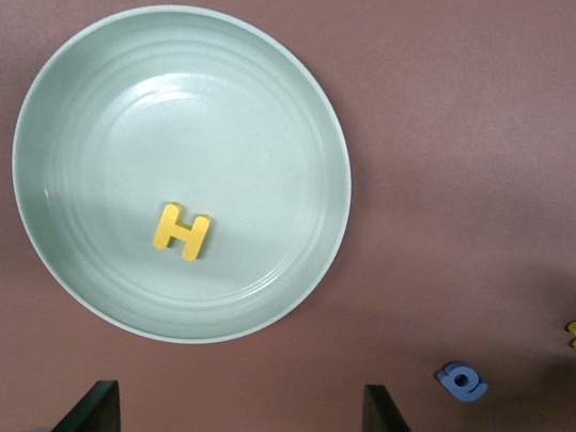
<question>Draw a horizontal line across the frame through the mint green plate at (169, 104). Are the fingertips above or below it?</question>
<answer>The fingertips appear below the mint green plate at (169, 104) in the frame.</answer>
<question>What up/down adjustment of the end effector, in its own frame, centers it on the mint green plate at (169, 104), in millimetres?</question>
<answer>Move the gripper 141 mm up.</answer>
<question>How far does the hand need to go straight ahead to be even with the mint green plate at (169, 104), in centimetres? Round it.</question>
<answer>10 cm in the pointing direction.</answer>
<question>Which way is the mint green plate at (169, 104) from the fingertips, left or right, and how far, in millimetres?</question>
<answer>Approximately 50 mm to the left.</answer>
